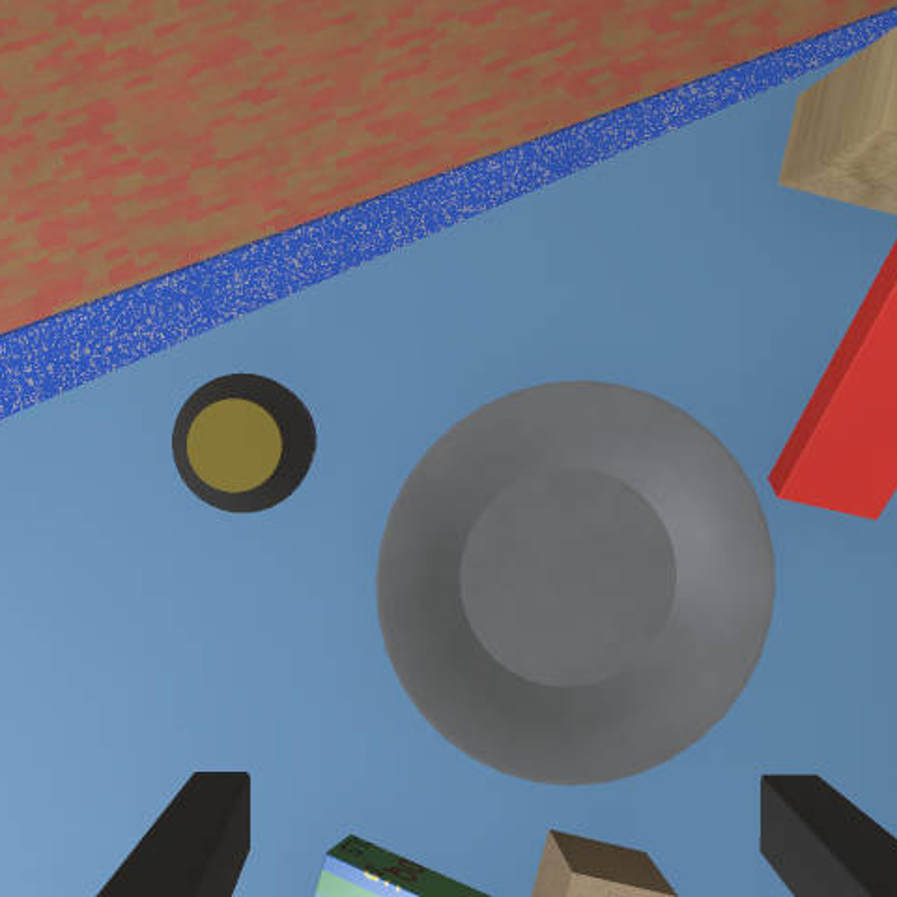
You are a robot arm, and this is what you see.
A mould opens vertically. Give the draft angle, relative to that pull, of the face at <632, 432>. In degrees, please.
63°

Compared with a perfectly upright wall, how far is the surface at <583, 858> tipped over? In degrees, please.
0°

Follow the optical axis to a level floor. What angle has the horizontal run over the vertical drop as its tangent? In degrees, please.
7°

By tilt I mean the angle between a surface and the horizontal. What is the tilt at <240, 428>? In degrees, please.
0°

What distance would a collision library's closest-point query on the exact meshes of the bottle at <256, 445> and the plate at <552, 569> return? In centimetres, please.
3.7 centimetres

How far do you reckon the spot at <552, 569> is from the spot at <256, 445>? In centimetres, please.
16.3 centimetres

